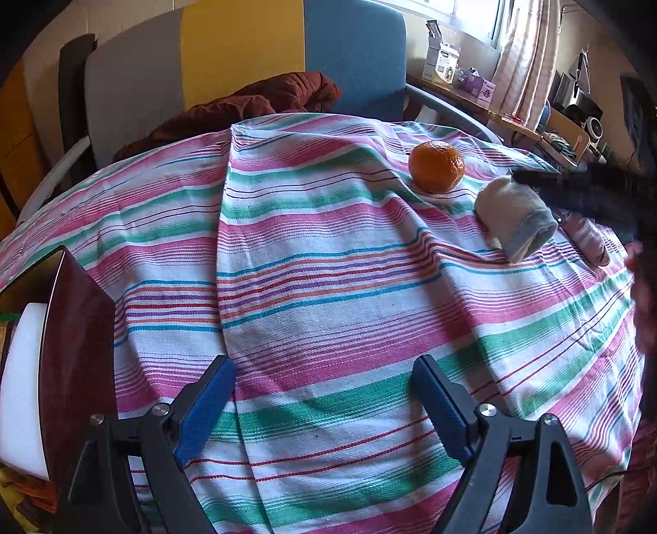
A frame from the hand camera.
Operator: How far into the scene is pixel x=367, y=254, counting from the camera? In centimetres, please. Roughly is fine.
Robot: 15 cm.
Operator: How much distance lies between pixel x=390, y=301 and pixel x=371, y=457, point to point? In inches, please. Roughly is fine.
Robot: 3 in.
